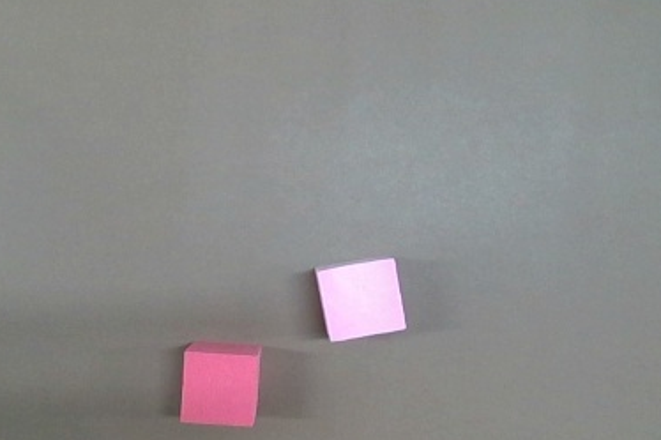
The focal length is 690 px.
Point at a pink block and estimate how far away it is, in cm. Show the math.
Position in the image: (218, 371)
Opposite edges: (218, 423), (223, 345)
Apparent span = √((223 − 218)² + (423 − 345)²) = 78 px
Actual span ≈ 6.4 cm
Distance from the camera = focal length × actual span / apparent span = 690 × 6.4 / 78 = 56.6 cm
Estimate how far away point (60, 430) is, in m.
0.62
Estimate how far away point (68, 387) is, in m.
0.62
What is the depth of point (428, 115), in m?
0.59
